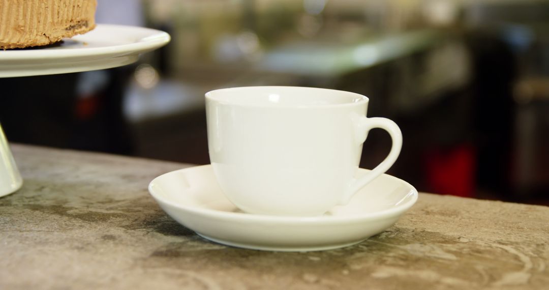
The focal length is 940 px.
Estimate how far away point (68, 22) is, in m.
0.639
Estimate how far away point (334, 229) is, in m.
0.509
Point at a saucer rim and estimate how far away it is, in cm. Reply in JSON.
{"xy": [288, 219], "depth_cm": 49.9}
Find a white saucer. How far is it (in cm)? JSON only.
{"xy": [278, 231], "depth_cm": 50.6}
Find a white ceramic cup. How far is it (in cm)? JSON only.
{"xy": [292, 147], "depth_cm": 52.2}
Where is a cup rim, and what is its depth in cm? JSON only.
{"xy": [264, 105], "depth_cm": 51.9}
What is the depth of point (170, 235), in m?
0.556
